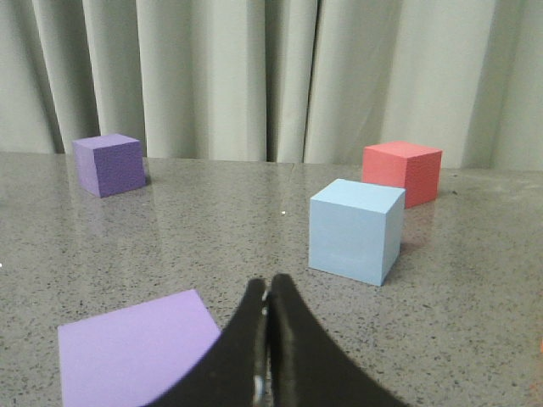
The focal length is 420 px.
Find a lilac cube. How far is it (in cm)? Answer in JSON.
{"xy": [108, 160], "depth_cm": 49.5}
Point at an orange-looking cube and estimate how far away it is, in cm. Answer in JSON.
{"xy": [402, 164], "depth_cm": 45.0}
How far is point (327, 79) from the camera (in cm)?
59.9
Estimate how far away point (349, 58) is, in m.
0.59
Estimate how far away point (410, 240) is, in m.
0.39
